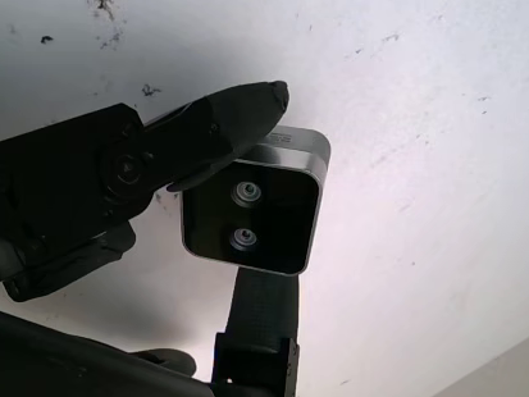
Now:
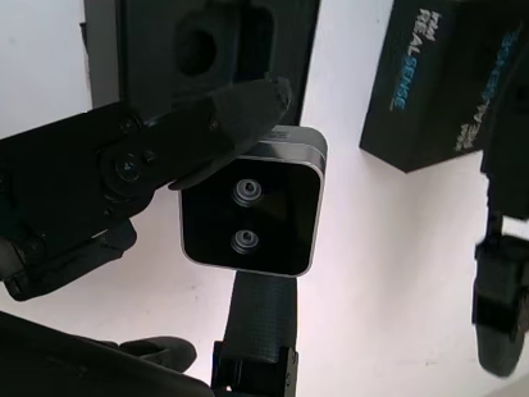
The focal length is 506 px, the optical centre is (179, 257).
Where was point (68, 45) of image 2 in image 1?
out of view
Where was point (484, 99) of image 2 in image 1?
out of view
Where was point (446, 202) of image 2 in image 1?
out of view
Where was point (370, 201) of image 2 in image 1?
out of view
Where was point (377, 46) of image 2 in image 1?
out of view
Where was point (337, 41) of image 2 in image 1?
out of view
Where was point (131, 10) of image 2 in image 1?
out of view
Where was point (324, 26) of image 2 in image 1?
out of view
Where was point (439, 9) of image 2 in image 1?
out of view
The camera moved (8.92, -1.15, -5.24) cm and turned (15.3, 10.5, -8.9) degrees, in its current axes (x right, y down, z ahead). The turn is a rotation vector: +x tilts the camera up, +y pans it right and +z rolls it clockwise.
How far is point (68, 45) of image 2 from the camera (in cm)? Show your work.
In image 1: out of view, so can't triangulate
Depth by eye ≈ 20.2 cm
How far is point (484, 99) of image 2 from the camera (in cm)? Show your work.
In image 1: out of view, so can't triangulate
Depth by eye ≈ 27.9 cm
